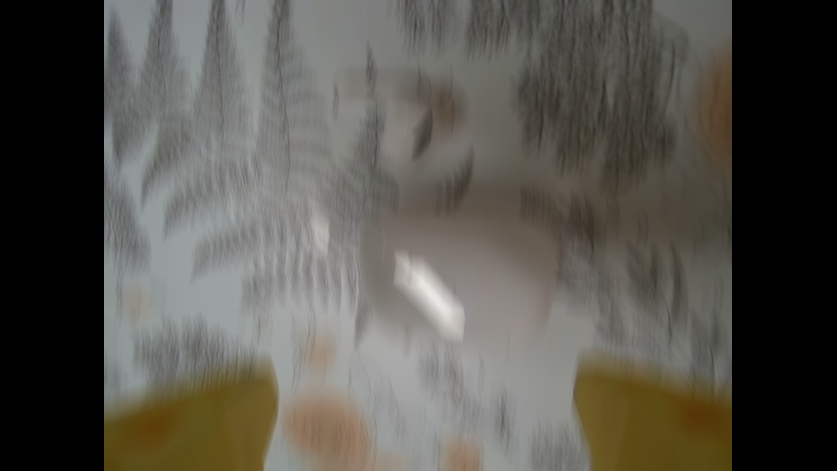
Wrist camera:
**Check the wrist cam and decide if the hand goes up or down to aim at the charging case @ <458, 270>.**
Should be up.

